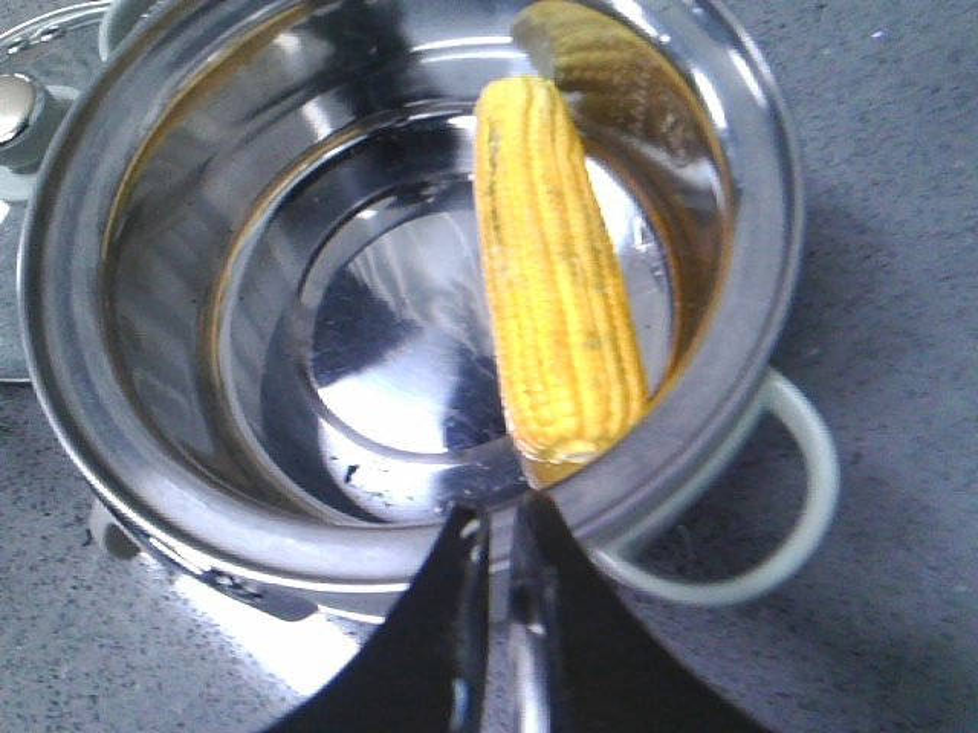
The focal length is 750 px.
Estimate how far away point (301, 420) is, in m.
0.314
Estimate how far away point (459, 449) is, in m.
0.313
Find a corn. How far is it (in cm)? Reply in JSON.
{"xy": [569, 362], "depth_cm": 22.4}
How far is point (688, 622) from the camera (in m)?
0.296
